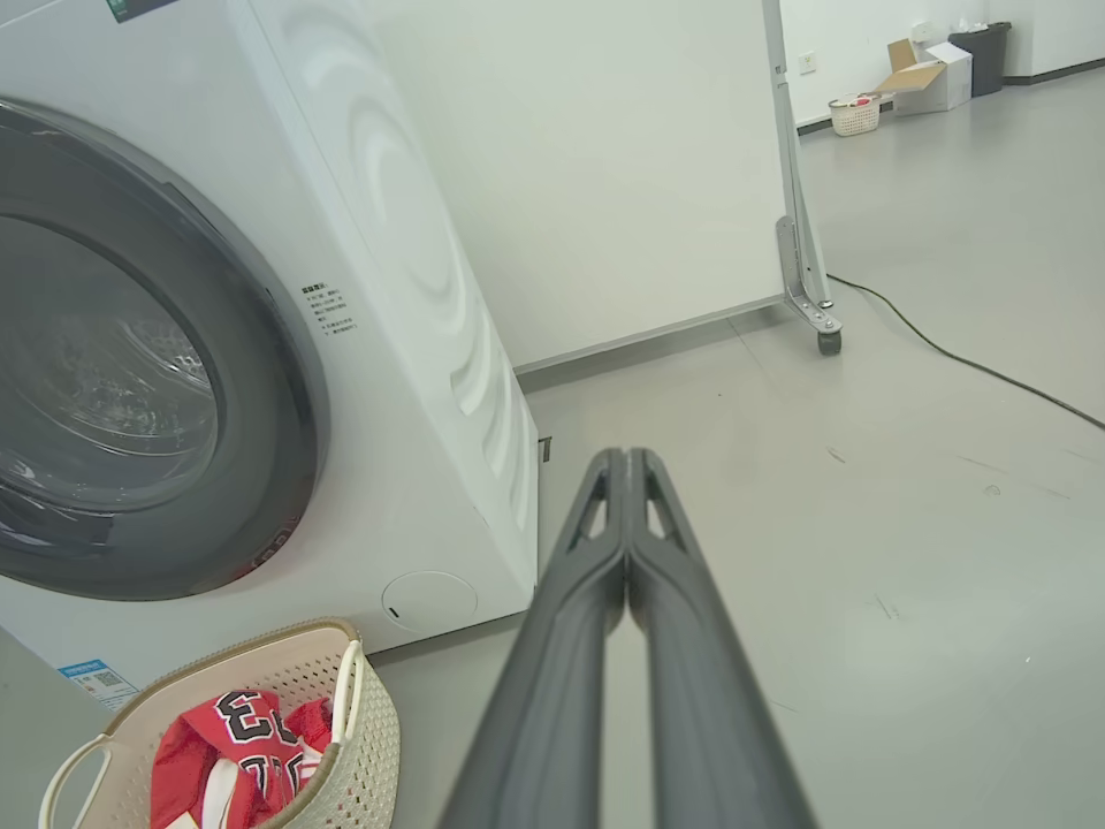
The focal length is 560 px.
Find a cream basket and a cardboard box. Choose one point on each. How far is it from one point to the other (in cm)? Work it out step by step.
Cream basket: pixel (305, 663), depth ≈ 65.0 cm
Cardboard box: pixel (929, 84), depth ≈ 280.4 cm
Gap across the image ≈ 299.1 cm
Depth gap = 280.4 − 65.0 = 215.4 cm
Total distance = √(gap across the image² + depth gap²) = √(299.1² + 215.4²) = 368.6 cm
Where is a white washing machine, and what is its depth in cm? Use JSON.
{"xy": [203, 433], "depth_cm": 57.5}
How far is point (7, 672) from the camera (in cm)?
100.1
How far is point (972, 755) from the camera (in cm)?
47.1
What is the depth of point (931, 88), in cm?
281.0
